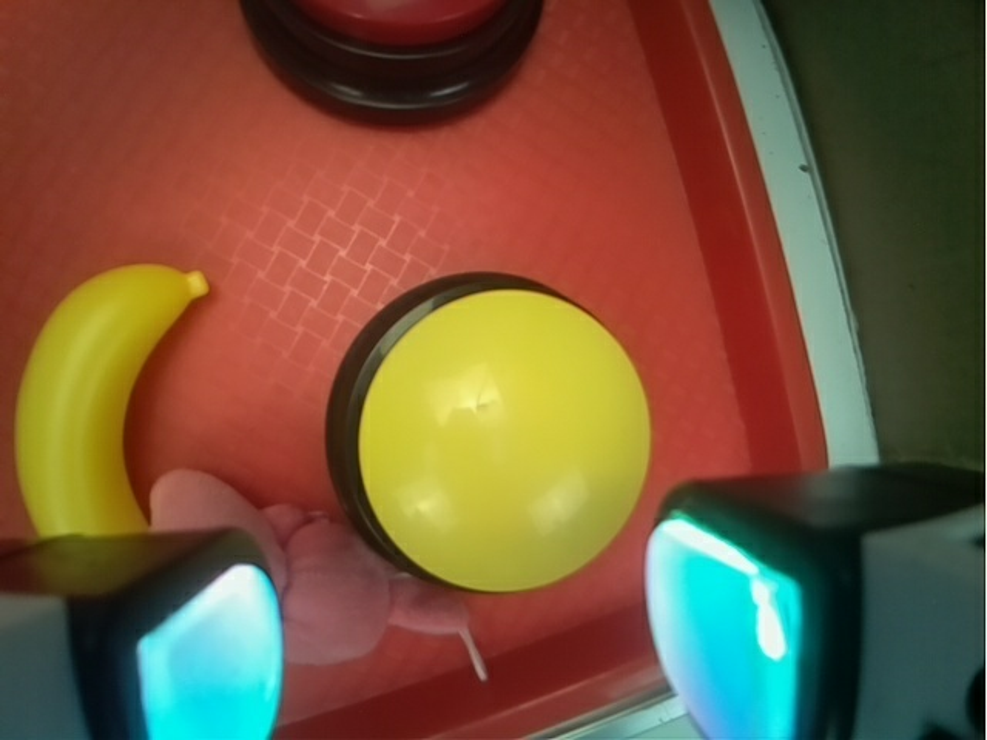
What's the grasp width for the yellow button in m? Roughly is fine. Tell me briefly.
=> About 0.07 meters.
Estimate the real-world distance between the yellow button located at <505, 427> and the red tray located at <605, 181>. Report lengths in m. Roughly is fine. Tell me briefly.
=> Around 0.09 meters.
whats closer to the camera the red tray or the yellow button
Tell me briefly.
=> It looks like the yellow button is nearer.
